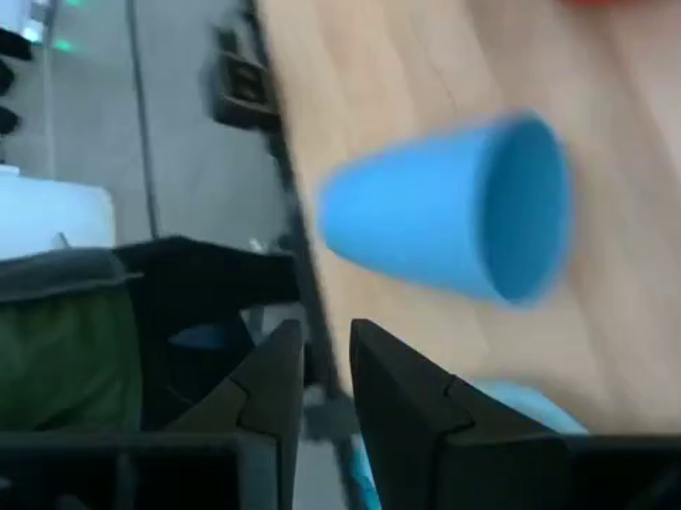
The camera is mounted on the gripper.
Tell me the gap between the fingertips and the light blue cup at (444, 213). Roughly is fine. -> The light blue cup at (444, 213) is located 8 cm from the end effector's fingertips.
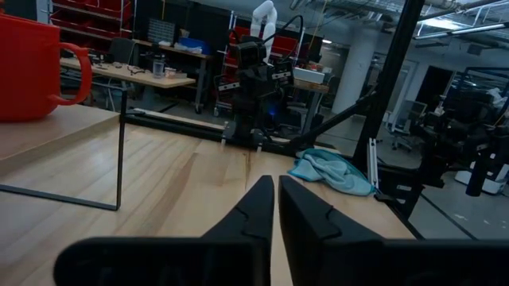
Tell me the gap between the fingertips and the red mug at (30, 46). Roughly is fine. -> The red mug at (30, 46) is located 26 cm from the end effector's fingertips.
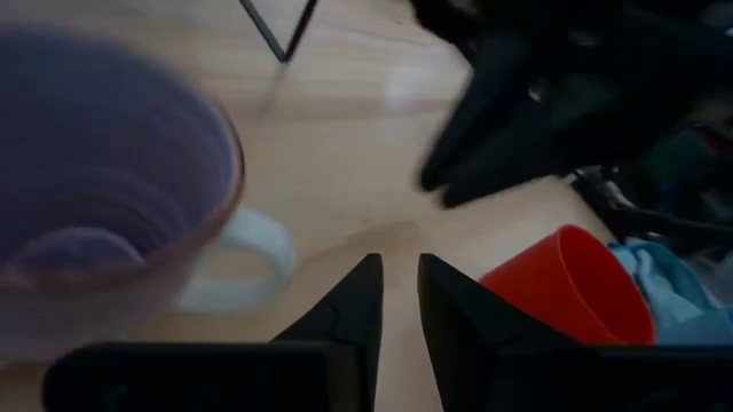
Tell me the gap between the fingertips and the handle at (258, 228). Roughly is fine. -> The handle at (258, 228) is located 6 cm from the end effector's fingertips.
